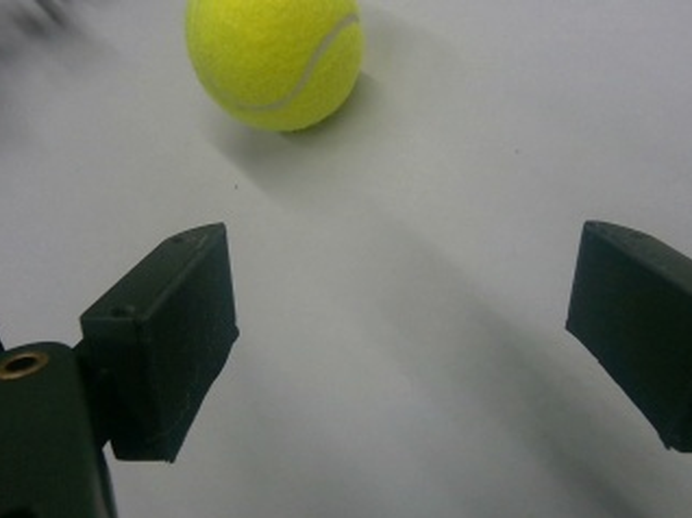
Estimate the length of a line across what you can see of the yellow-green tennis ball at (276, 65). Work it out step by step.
Actual size ≈ 5.7 cm
Opposite edges: (194, 65), (357, 65)
Size in the image = 357 - 194 = 163 px
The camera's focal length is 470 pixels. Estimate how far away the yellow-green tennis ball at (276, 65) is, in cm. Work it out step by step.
Depth = focal length * actual size / size in the image = 470 * 5.7 / 163 = 16.4 cm
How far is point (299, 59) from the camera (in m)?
0.16
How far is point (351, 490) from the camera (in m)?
0.13
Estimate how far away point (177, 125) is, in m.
0.23
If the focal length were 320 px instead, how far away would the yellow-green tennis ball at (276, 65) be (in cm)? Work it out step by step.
Depth = focal length * actual size / size in the image = 320 * 5.7 / 163 = 11.2 cm
